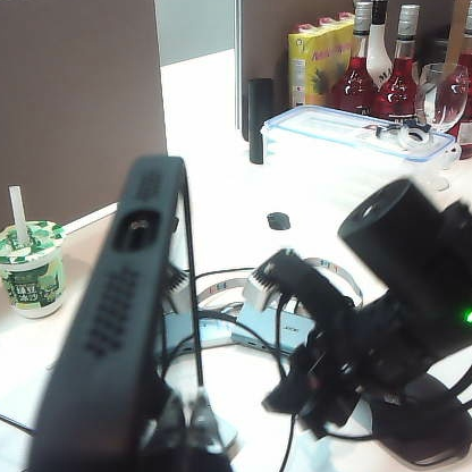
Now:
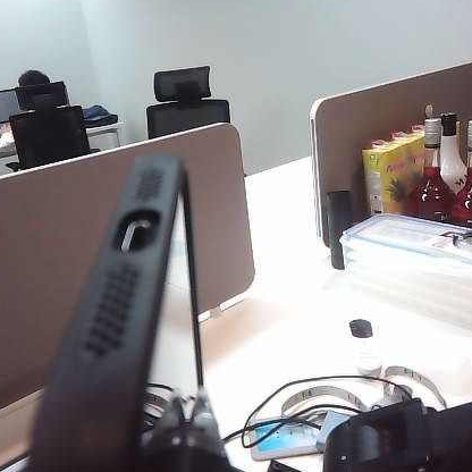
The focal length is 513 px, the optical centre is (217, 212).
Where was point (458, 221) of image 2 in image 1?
[380, 115]
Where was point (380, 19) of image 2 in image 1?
out of view
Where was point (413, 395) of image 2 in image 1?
[330, 286]
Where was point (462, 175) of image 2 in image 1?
[386, 68]
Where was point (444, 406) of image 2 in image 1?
[360, 297]
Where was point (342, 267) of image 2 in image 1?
[260, 160]
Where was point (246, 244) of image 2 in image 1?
[160, 131]
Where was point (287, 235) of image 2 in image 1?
[203, 128]
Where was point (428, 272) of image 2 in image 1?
[349, 164]
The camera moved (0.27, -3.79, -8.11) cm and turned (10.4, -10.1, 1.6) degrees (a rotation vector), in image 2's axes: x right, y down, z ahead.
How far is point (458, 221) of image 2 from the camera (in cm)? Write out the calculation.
Same point in image 1: (380, 115)
Lens distortion: small
Corrected for the turn = (380, 115) rotated by (-10.4, 10.1, -1.6) degrees = (481, 200)
Disparity in x = 481 − 458 = 23 px
Pixels from centre = 481 − 217 = 264 px
Depth = (focal length × move right − pixels from centre × move ahead) / disparity = (513 × 0.27 − 264 × (-8.11)) / 23 = (138.51 − (-2141.04)) / 23 = 2279.55 / 23 = 99.1 cm
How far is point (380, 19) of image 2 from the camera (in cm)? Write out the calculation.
Same point in image 1: out of view, so can't triangulate
Depth by eye ≈ 250.8 cm
